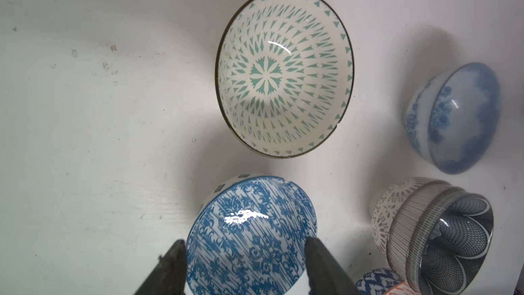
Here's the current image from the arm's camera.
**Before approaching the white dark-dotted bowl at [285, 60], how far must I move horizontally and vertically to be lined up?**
Right by 4 cm; up by 4 cm.

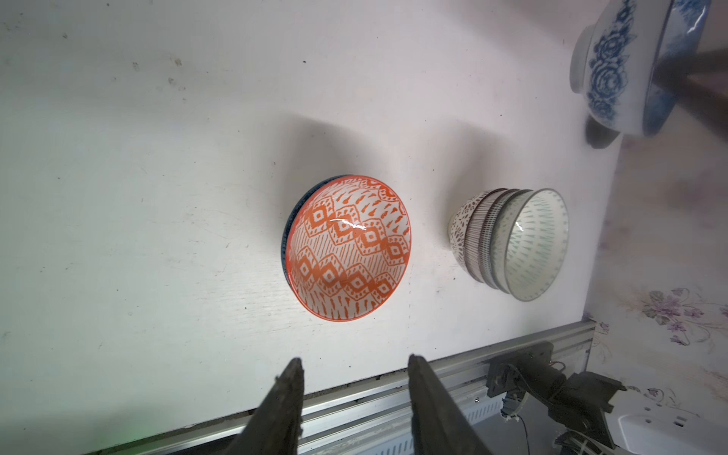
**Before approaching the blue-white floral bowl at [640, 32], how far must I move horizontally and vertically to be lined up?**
Right by 17 cm; up by 12 cm.

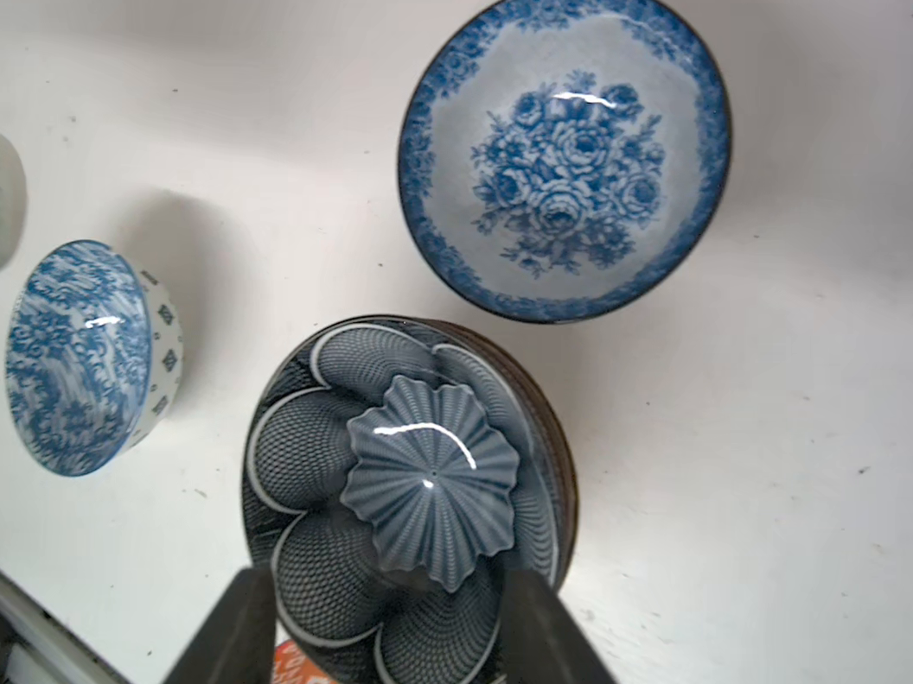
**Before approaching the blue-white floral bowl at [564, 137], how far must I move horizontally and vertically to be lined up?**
Right by 8 cm; up by 2 cm.

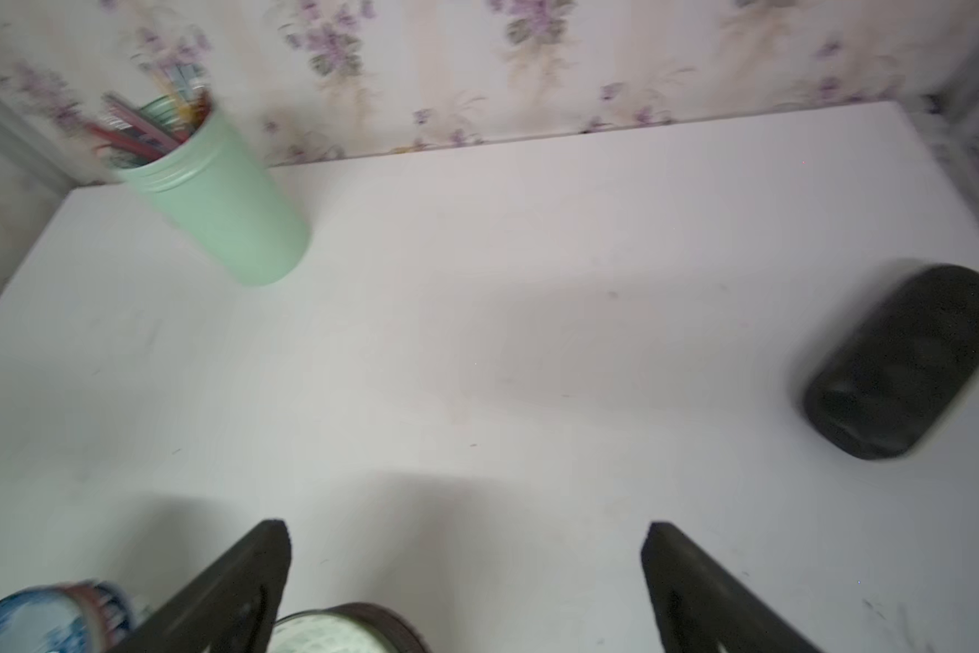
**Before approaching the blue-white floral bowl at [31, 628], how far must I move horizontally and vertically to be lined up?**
Left by 28 cm; down by 19 cm.

